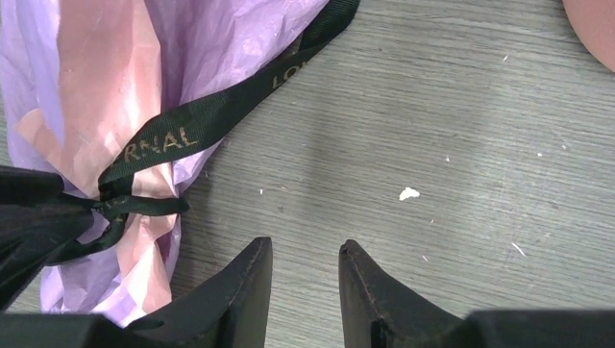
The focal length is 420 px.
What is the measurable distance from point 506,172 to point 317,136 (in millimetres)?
101

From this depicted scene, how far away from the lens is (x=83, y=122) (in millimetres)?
186

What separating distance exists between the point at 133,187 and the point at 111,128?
30 mm

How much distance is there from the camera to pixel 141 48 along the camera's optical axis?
188 mm

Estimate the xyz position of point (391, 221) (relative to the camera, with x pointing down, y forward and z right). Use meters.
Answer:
(0.026, 0.228, 0.047)

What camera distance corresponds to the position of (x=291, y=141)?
9.18 inches

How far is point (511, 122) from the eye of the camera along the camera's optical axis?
0.209 meters

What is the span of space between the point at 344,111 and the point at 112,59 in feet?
0.372

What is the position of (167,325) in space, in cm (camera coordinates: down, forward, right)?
(2.7, 7.2, -2.5)

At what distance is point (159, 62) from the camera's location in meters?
0.194

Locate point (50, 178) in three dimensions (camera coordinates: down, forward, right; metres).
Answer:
(0.002, 0.201, -0.124)

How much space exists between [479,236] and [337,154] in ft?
0.289

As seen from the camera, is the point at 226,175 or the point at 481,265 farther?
the point at 226,175

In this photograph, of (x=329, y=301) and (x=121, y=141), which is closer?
(x=121, y=141)

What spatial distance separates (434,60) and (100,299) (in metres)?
0.205

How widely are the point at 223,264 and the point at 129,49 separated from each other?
0.433 feet

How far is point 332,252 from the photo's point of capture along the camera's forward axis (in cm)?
23.8

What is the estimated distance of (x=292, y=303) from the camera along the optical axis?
0.247 meters

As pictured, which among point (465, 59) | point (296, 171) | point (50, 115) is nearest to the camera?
point (50, 115)

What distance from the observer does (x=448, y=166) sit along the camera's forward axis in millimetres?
218

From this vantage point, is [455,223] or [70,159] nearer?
[70,159]

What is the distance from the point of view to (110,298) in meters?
0.192

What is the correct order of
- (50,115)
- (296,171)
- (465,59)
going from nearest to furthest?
(50,115) < (465,59) < (296,171)
